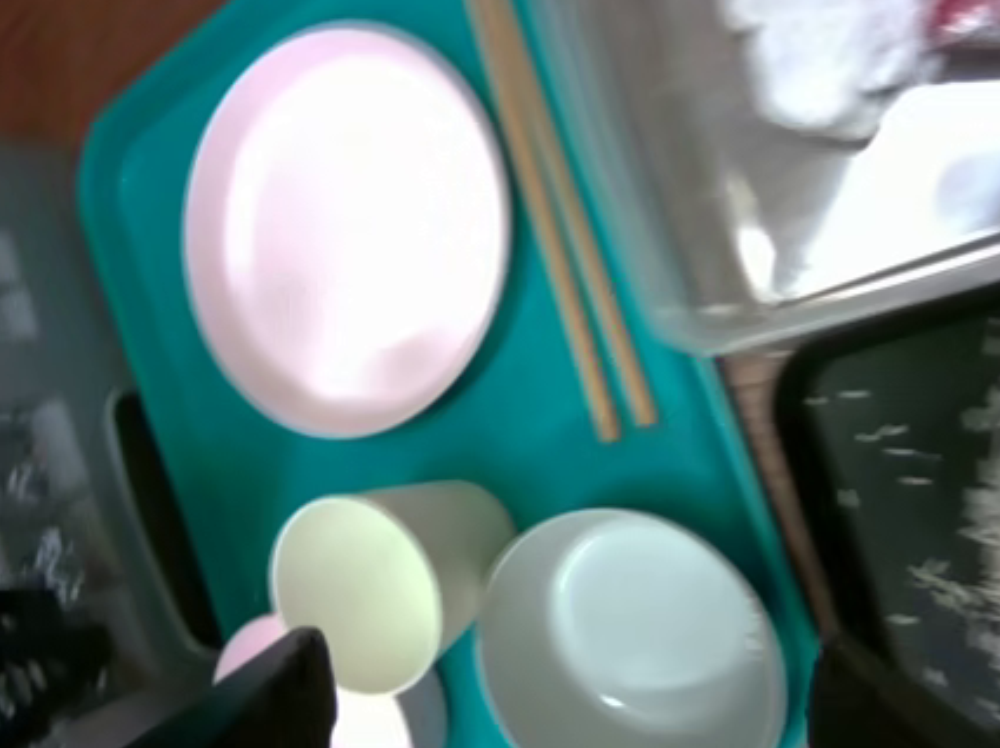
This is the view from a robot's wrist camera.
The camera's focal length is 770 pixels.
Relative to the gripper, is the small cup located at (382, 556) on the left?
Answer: Yes
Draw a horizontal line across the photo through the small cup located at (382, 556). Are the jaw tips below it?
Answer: Yes
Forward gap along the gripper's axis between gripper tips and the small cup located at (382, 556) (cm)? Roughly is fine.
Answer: 16
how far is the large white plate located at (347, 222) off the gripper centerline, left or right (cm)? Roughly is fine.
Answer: 11 to the left
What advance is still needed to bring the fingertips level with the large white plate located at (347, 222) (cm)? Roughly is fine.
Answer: 30
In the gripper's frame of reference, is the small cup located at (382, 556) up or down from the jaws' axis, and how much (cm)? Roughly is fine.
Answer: 10 down
